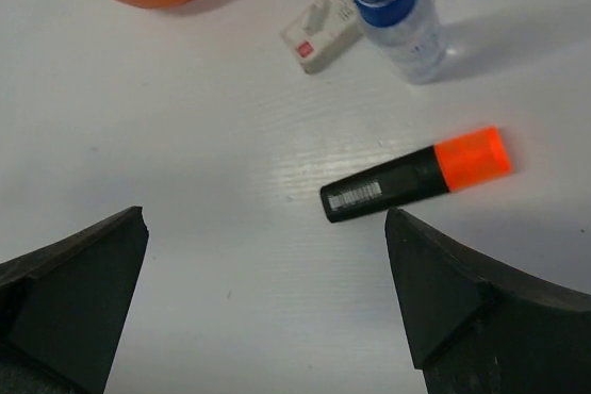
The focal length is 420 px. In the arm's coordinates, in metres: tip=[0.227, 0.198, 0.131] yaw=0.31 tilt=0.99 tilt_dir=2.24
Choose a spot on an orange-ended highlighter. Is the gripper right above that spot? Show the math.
Orange-ended highlighter: at (471, 159)
Spot straight below the gripper: (360, 204)
Error right in the image ≈ 0.059 m
Error up in the image ≈ 0.024 m
Image right, in the arm's axes = (cos(yaw), sin(yaw)) = (cos(0.31), sin(0.31)) = (0.952, 0.305)
Image up, in the arm's axes = (-sin(yaw), cos(yaw)) = (-0.305, 0.952)
Move = error right × image right + error up × image up = 0.059 × (0.952, 0.305) + 0.024 × (-0.305, 0.952) = (0.049, 0.041) m
New position = tip + move = (0.227, 0.198) + (0.049, 0.041) = (0.276, 0.239) m
Length of the move = √(0.049² + 0.041²) = 0.064 m
Lined up (within 0.02 m)? 0.064 ≥ 0.02, so no
